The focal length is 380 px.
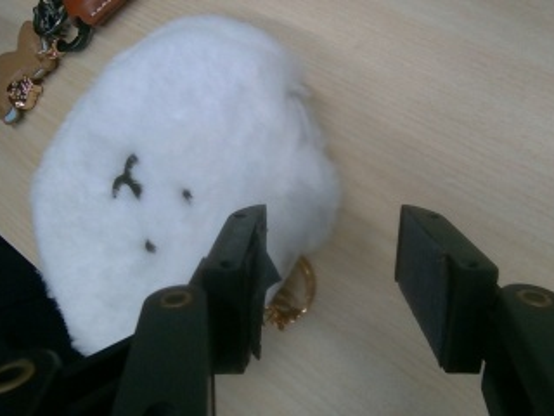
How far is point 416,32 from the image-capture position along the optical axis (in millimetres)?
141

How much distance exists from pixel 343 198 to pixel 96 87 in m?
0.116

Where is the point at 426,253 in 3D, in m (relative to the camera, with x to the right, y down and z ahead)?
(0.034, 0.010, 0.082)

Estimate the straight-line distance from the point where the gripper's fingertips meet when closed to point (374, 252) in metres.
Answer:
0.043

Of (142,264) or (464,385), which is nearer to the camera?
(464,385)

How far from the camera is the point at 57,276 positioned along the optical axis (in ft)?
0.548

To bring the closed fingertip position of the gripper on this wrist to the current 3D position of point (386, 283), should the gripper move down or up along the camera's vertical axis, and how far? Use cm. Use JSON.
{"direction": "down", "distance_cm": 2.3}

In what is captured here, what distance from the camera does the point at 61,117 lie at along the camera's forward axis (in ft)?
0.685

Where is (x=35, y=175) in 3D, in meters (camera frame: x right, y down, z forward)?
(-0.110, -0.015, 0.177)

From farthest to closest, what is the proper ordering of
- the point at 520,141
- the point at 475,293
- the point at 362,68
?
the point at 362,68, the point at 520,141, the point at 475,293

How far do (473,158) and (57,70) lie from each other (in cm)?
21.3

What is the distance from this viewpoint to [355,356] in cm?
14.9

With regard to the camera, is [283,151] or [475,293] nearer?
[475,293]

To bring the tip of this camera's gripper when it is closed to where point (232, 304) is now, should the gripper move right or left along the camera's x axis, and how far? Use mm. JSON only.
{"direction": "left", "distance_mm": 24}

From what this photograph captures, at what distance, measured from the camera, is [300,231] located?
0.439ft

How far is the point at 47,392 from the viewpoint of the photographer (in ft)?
0.171

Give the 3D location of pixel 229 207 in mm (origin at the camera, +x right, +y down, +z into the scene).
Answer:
(-17, 0, 137)

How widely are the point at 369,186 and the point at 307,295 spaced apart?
52 millimetres

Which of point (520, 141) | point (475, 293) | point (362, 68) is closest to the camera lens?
point (475, 293)

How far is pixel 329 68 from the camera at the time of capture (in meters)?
0.153

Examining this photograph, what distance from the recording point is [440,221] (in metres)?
0.089

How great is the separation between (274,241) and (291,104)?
0.048 metres

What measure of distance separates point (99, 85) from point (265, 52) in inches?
3.07

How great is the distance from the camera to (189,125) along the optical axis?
14.3cm

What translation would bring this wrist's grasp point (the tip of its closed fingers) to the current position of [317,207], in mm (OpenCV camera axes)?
(-1, -7, 22)

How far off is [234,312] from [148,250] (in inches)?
3.58
